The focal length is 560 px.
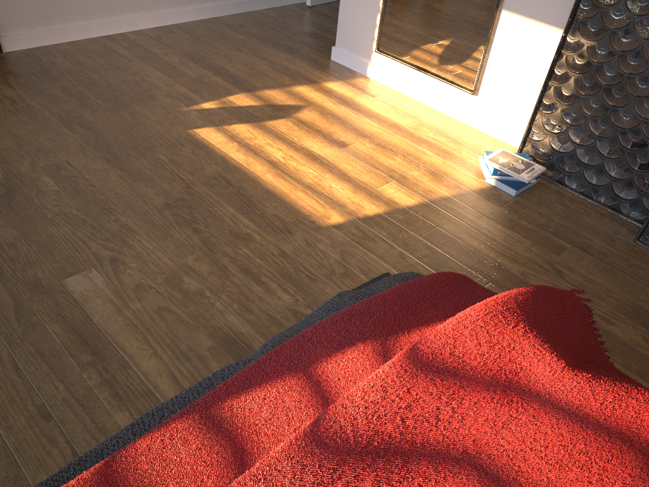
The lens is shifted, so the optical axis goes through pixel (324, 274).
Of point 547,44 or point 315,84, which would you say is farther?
point 315,84

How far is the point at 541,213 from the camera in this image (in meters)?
2.35

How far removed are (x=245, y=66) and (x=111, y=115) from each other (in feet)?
3.05

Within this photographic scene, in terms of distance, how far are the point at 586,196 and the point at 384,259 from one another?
3.55ft

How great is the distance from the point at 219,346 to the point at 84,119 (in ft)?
5.07

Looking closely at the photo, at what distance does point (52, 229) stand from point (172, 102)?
1108 millimetres

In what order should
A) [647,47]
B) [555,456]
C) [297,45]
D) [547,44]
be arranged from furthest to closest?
[297,45] > [547,44] > [647,47] > [555,456]

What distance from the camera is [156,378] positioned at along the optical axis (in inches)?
60.2

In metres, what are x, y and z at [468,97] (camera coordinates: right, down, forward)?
(0.74, -0.91, 2.88)

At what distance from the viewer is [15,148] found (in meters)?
2.34

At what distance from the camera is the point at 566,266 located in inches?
82.2

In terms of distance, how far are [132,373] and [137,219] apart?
2.37 ft

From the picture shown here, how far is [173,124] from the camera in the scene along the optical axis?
8.63ft

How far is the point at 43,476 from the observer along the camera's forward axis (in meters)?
1.29

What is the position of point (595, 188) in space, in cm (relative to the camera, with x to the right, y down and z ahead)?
(118, -37, 243)

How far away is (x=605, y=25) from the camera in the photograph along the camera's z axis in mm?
2181

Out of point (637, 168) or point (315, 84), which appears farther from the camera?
point (315, 84)

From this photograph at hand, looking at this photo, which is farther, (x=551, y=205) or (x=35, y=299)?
(x=551, y=205)

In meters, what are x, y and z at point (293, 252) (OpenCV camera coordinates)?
(-0.11, -0.08, 2.00)

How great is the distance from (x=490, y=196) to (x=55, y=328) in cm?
175

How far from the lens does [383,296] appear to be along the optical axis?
44.0 inches

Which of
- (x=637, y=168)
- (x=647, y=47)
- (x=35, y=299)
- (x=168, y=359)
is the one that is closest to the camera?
(x=168, y=359)

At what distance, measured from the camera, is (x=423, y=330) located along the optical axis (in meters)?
1.03
